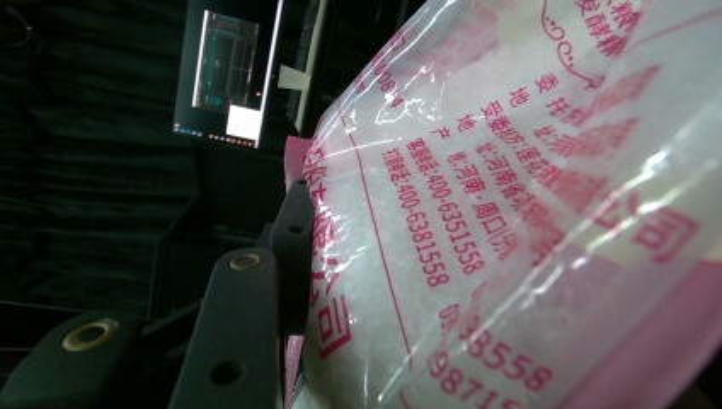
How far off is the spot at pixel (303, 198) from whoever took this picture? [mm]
About 101 millimetres from the camera.
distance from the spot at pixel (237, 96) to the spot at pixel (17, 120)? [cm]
Looks like 127.9 centimetres.
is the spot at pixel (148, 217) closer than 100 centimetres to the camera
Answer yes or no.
No
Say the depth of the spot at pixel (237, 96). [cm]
176.3 centimetres or so.
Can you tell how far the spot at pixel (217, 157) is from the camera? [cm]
Estimated at 185.1 centimetres.
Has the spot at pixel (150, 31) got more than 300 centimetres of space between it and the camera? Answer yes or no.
No
